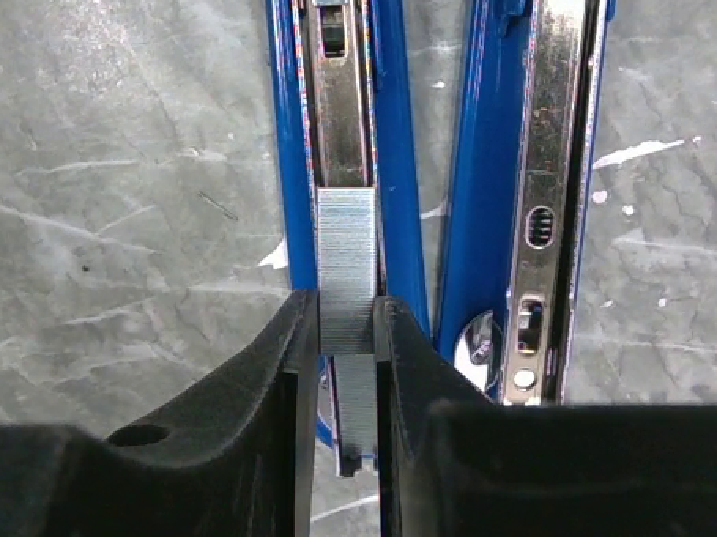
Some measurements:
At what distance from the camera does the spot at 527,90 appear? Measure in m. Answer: Somewhere near 0.144 metres.
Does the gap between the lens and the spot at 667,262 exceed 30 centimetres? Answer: no
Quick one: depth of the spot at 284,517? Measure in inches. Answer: Depth: 3.4 inches.
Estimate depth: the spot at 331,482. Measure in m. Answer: Its depth is about 0.208 metres.
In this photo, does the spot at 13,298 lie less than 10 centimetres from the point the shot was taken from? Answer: no
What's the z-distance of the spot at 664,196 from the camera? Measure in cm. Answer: That's 17.9 centimetres.
